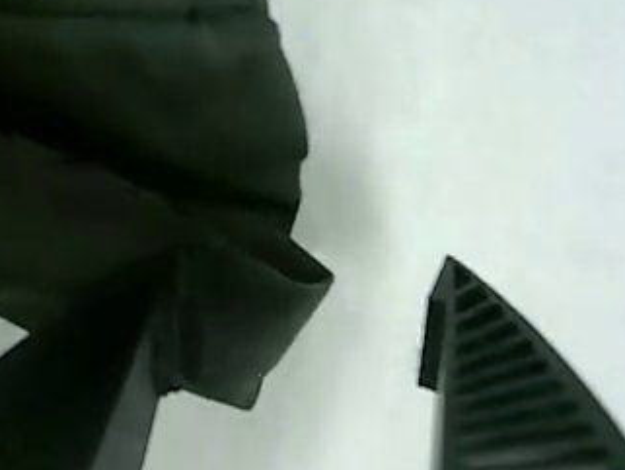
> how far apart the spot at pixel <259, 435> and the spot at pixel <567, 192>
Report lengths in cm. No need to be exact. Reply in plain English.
Taking depth into account, the spot at pixel <259, 435> and the spot at pixel <567, 192> are 6 centimetres apart.
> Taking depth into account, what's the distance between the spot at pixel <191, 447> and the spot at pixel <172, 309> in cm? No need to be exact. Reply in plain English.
From the spot at pixel <191, 447> to the spot at pixel <172, 309> it is 3 centimetres.
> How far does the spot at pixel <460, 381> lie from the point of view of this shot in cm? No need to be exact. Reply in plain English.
The camera's distance to the spot at pixel <460, 381> comes out to 10 centimetres.
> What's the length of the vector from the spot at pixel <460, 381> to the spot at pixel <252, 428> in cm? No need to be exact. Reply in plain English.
The Euclidean distance from the spot at pixel <460, 381> to the spot at pixel <252, 428> measures 5 centimetres.
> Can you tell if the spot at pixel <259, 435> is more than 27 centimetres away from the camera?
No
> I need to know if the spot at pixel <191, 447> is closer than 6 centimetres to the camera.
No
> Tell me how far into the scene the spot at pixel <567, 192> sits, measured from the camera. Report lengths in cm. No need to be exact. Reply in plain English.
Looking through the camera, the spot at pixel <567, 192> is about 14 centimetres away.
